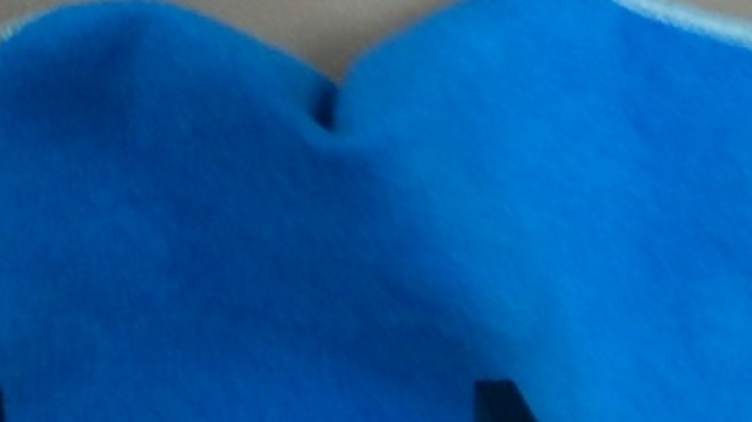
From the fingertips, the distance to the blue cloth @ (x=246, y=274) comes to 0.033 m.
